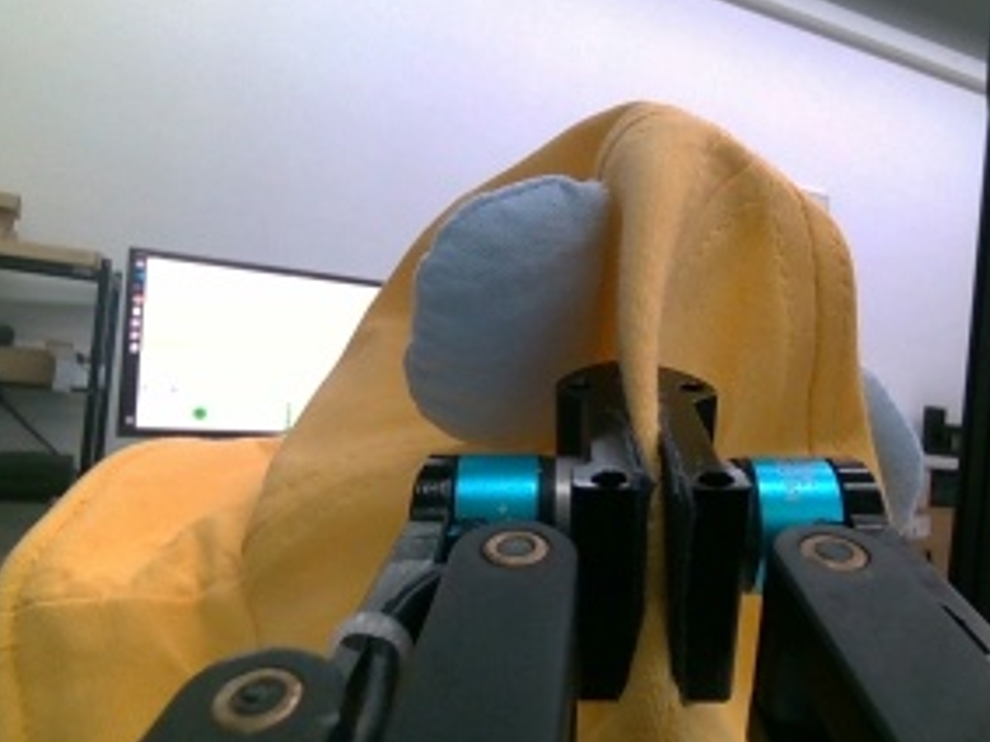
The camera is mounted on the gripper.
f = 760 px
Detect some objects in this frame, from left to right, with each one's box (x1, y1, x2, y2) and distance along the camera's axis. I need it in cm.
1. computer monitor: [115, 248, 378, 438], 152.4 cm
2. cardboard box: [917, 508, 955, 578], 287.0 cm

